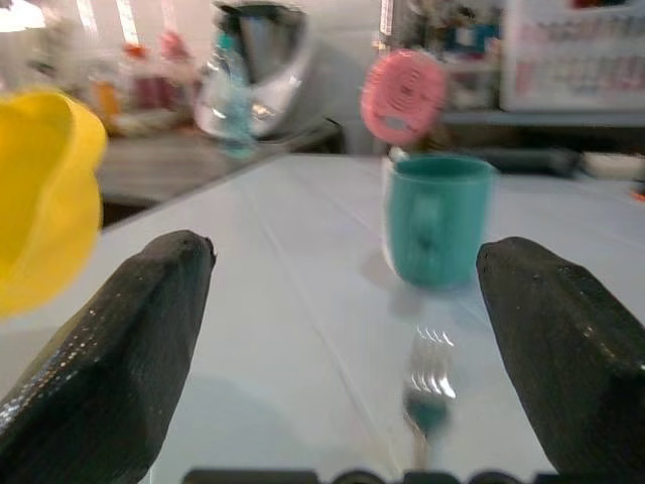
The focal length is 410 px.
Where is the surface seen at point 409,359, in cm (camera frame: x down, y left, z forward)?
(7.7, -5.6, 25.2)

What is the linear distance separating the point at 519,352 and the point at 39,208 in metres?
0.17

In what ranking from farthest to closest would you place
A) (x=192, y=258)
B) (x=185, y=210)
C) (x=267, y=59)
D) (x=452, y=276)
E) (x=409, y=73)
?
(x=267, y=59) > (x=409, y=73) > (x=185, y=210) > (x=452, y=276) > (x=192, y=258)

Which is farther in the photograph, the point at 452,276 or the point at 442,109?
the point at 442,109

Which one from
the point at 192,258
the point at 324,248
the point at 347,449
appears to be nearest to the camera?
the point at 192,258

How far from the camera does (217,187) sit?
64.9cm

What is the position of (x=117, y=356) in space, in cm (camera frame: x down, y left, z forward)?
(1.7, 2.9, 5.8)

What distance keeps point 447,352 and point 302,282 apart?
135 millimetres

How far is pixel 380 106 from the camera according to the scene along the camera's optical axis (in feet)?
2.27

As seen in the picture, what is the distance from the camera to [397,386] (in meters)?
0.23

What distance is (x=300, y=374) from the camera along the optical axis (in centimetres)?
24.4

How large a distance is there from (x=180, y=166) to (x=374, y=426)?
0.70 m

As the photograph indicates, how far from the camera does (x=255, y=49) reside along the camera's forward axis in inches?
37.85

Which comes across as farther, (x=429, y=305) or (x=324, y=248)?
(x=324, y=248)

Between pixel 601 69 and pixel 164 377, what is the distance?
73.8cm

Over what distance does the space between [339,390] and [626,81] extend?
2.129 feet

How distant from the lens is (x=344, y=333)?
0.918 feet

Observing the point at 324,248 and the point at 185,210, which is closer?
the point at 324,248

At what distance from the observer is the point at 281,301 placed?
0.32m

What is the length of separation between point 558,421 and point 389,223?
0.796 ft

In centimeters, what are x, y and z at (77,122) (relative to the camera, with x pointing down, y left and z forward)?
(-4.8, 10.4, 17.3)

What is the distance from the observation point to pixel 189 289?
8.5cm

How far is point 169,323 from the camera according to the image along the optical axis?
0.07m
